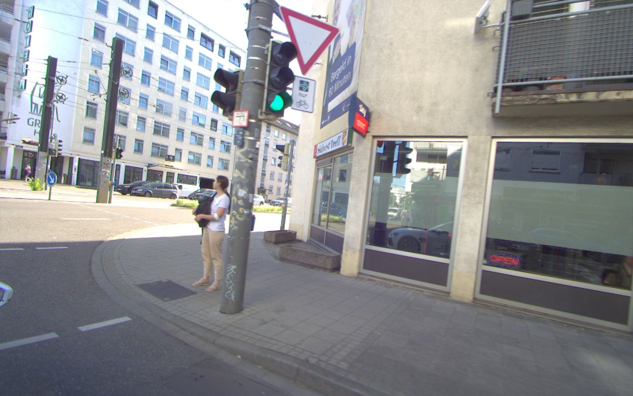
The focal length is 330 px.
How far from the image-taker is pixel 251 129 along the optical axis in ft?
12.8

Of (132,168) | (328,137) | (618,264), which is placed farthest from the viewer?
(132,168)

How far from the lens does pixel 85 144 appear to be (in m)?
36.5

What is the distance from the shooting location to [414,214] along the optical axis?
582cm

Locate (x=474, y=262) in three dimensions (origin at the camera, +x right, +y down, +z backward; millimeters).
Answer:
(2511, 860, -5223)

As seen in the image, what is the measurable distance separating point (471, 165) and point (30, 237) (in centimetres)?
910

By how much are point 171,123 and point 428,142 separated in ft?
152

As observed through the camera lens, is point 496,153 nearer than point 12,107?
Yes

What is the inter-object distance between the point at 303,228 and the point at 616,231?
8233 millimetres

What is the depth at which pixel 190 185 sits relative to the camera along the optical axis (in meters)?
44.8

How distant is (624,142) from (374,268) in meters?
4.05

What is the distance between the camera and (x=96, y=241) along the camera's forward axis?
7578 mm

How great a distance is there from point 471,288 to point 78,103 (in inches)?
1710

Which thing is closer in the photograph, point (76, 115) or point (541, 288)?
point (541, 288)

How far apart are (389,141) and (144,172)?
4436cm

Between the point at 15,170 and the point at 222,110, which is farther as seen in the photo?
the point at 15,170

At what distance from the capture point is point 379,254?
6.07 m

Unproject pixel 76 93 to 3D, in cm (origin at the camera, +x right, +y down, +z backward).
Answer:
(-2636, -1189, -3550)

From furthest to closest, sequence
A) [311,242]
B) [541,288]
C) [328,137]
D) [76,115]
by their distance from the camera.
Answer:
1. [76,115]
2. [311,242]
3. [328,137]
4. [541,288]

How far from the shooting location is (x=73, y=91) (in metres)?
35.3

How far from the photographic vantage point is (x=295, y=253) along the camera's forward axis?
22.4 feet

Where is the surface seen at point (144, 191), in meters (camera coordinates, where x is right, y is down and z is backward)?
(-16.08, -1.40, -30.14)

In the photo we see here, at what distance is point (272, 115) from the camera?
383 cm
